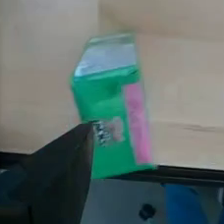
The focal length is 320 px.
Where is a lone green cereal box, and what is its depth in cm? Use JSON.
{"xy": [110, 104], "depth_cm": 19.2}
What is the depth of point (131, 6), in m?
0.294
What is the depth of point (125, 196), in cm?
138.2
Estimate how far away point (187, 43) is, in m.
0.305
